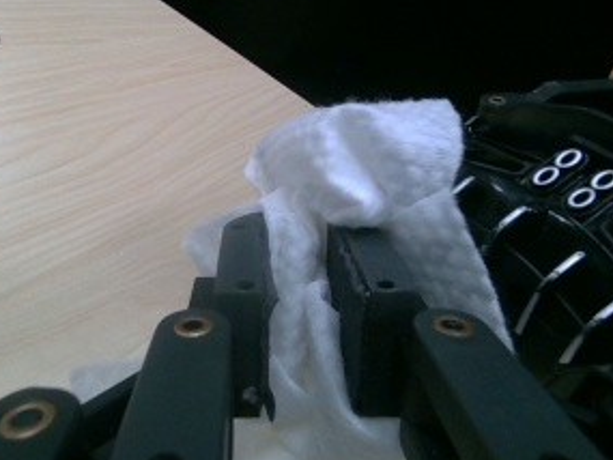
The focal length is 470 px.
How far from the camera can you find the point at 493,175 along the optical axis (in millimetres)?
126

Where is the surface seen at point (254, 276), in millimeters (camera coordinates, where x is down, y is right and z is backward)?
(8, -9, -82)

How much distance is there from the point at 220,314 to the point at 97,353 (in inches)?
6.20

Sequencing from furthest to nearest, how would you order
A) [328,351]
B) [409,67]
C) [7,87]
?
[409,67]
[7,87]
[328,351]

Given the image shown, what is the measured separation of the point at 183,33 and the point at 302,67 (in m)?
0.510

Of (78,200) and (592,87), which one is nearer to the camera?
(592,87)

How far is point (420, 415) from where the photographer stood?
7.5 cm

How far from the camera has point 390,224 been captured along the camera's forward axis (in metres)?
0.098

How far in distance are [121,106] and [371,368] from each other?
0.322m

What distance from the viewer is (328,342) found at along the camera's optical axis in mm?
90

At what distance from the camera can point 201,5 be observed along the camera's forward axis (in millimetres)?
1038

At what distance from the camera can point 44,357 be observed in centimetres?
18.8

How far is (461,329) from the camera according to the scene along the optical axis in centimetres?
7.3

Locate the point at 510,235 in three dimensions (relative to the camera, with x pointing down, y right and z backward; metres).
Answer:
(0.001, 0.052, -0.127)

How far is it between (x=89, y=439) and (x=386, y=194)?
0.224ft

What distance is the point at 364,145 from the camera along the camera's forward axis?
9.9 cm

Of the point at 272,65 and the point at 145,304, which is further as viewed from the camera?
the point at 272,65

